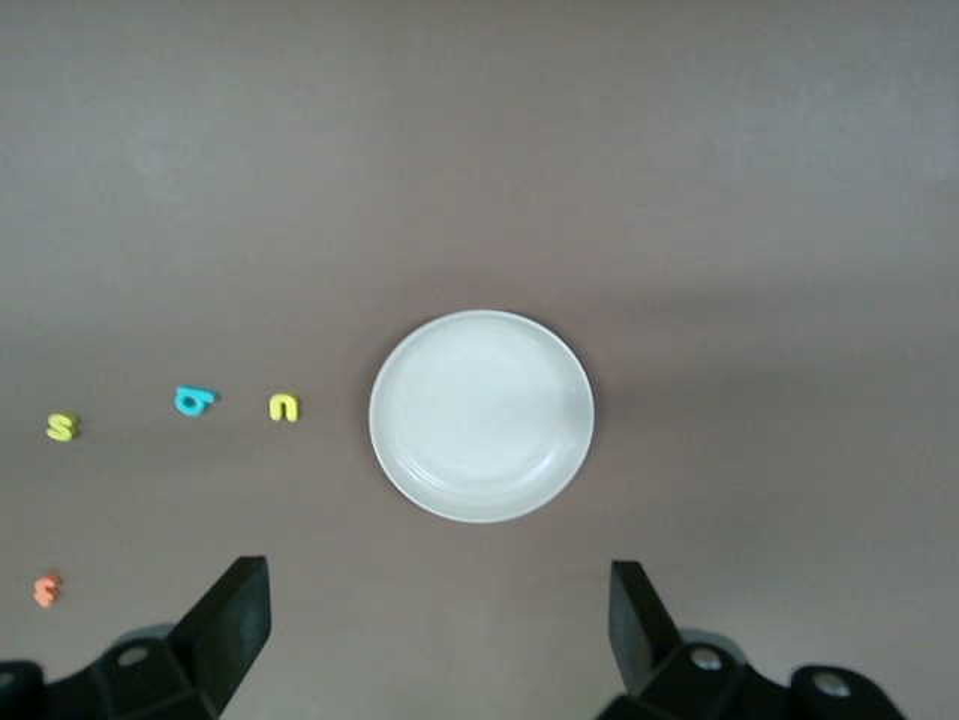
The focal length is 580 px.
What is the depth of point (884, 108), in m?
0.481
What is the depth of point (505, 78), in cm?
46.2
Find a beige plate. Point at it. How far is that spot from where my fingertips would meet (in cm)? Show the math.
Where the fingertips would meet: pixel (445, 573), depth ≈ 16.4 cm
Beige plate: pixel (481, 417), depth ≈ 53.3 cm
Ahead = object depth - fingertip depth = 53.3 - 16.4 = 36.9 cm
Right of the fingertips ≈ 0.9 cm
Down from the fingertips ≈ -0.9 cm
Distance = √(ahead² + right² + down²) = √(36.9² + 0.9² + (-0.9)²) = 36.9 cm
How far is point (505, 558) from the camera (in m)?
0.577
